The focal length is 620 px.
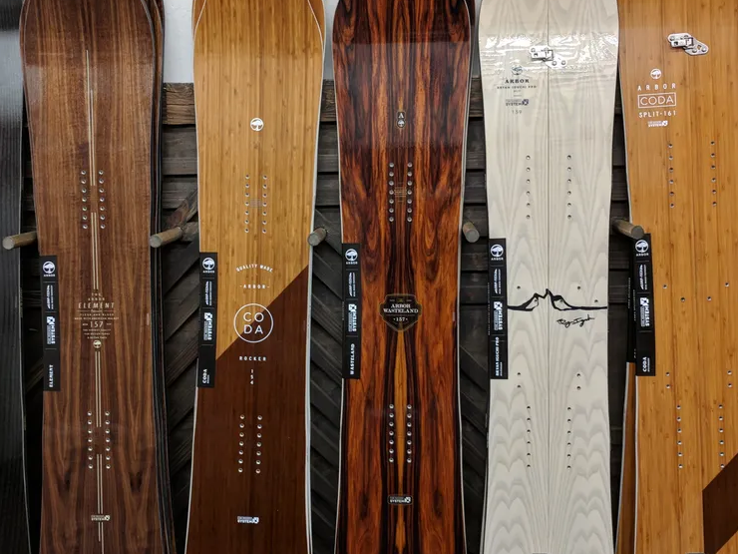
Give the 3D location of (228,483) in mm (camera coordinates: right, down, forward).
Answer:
(-390, 574, 1707)

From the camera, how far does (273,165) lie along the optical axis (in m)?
1.72

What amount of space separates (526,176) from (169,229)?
1.03m

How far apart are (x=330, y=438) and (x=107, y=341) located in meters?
0.71

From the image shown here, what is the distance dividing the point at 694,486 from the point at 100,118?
1.92 meters

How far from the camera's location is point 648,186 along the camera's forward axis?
1683 millimetres

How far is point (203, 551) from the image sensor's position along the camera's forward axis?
66.9 inches

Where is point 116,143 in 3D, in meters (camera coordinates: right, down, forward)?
(-0.71, -0.38, 1.72)

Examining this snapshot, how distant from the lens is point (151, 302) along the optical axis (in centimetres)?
171

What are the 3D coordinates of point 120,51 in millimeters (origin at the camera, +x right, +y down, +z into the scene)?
(-712, -644, 1740)

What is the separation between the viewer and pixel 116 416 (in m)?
1.72

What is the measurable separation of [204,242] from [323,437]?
0.68m

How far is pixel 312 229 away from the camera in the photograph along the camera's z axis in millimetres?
1726

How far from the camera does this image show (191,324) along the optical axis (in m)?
1.85

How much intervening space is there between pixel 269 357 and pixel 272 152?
57cm

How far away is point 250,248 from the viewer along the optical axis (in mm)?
1712

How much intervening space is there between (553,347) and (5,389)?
1527 millimetres

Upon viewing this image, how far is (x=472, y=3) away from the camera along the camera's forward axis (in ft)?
5.68
